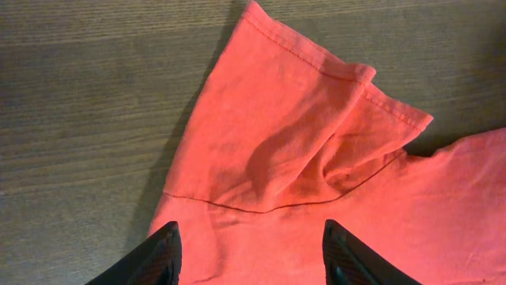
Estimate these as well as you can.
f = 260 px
**Is the robot's tool lined up with the red-orange T-shirt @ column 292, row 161, allowing 2.2 centimeters of error?**
no

